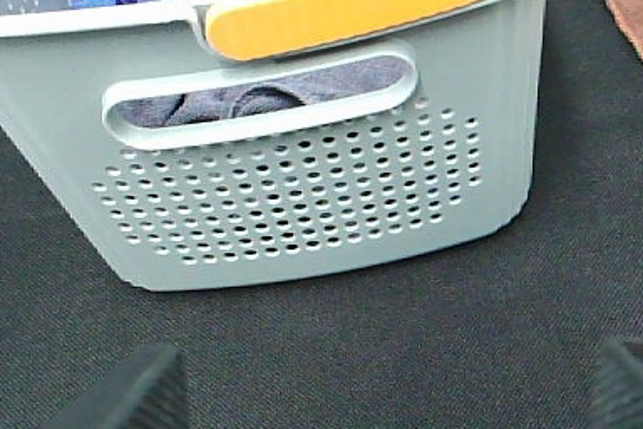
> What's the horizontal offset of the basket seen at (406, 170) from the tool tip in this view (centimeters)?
1.3 cm to the right
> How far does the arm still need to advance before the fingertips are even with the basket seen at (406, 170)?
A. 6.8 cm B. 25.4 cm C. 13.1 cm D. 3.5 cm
B
